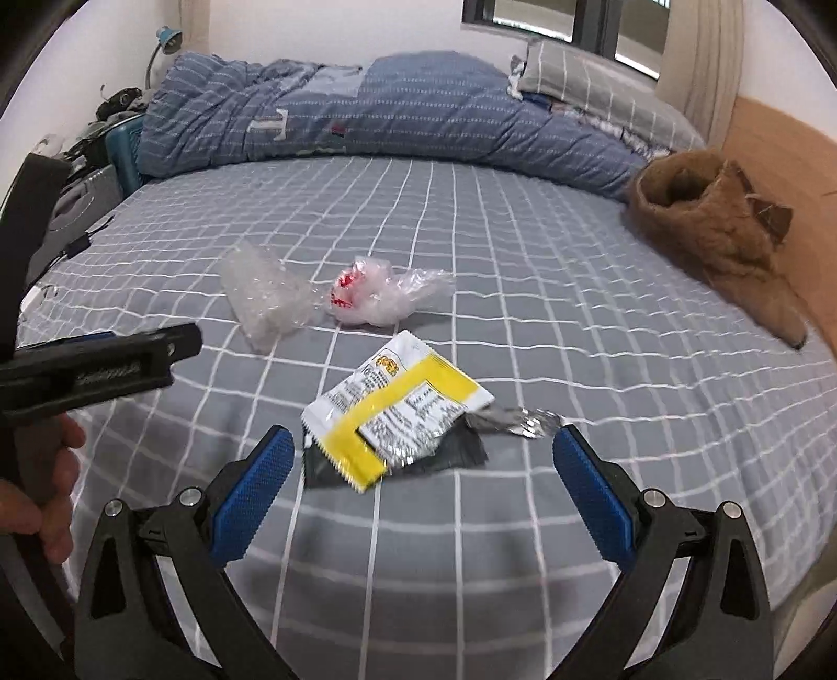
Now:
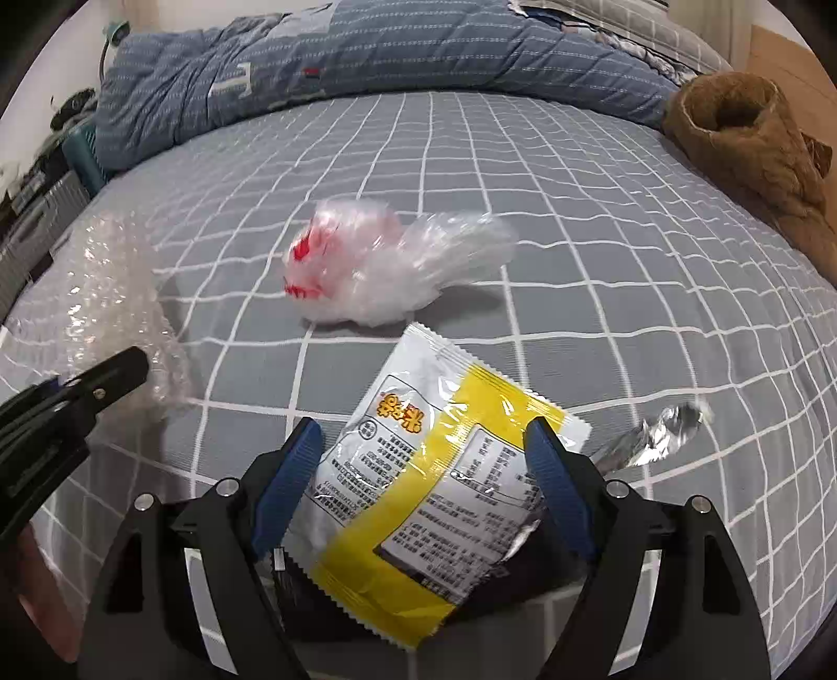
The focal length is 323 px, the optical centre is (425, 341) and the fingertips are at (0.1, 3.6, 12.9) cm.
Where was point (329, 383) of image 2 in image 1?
[350, 353]
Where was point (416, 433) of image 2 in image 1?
[392, 375]
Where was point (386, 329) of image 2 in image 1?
[386, 329]
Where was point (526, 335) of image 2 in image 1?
[459, 341]
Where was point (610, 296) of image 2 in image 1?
[519, 326]
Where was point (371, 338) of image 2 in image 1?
[377, 334]
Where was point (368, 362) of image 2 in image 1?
[374, 346]
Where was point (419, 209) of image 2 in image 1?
[409, 266]
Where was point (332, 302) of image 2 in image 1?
[357, 310]
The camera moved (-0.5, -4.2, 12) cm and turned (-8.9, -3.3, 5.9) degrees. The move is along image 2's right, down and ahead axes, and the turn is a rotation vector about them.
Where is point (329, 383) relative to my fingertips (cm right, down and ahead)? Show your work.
Same point in image 1: (350, 353)
Lens distortion: small
Without the rotation = (350, 353) rotated by (8.9, 3.3, -5.9) degrees = (368, 310)
Disparity in y = 310 − 383 = -73 px
Pixels from centre = 310 − 341 = -31 px
Depth = (focal length × move down − pixels from centre × move ahead) / disparity = (323 × (-4.2) − (-31) × 12) / (-73) = (-1356.6 − (-372)) / (-73) = -984.6 / (-73) = 13.5 cm
Right of the camera ≈ -4.2 cm
Down from the camera ≈ 1.8 cm
Offset = (right, down, depth) − fingertips = (-4.2, 1.8, 13.5) − (0.1, 3.6, 12.9) = (-4.3, -1.8, 0.6) cm
Between the fingers? maybe
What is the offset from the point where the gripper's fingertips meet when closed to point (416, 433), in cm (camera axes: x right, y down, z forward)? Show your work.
Same point in image 1: (392, 375)
Lens distortion: small
Without the rotation = (392, 375) rotated by (8.9, 3.3, -5.9) degrees = (412, 327)
Disparity in y = 327 − 433 = -106 px
Pixels from centre = 327 − 341 = -14 px
Depth = (focal length × move down − pixels from centre × move ahead) / disparity = (323 × (-4.2) − (-14) × 12) / (-106) = (-1356.6 − (-168)) / (-106) = -1188.6 / (-106) = 11.2 cm
Right of the camera = (x − centre x) × depth / focal length = (416 − 425) × 11.2 / 323 = -0.3 cm
Down from the camera = (y − centre y) × depth / focal length = (433 − 341) × 11.2 / 323 = 3.2 cm
Offset = (right, down, depth) − fingertips = (-0.3, 3.2, 11.2) − (0.1, 3.6, 12.9) = (-0.4, -0.4, -1.7) cm
Between the fingers? yes
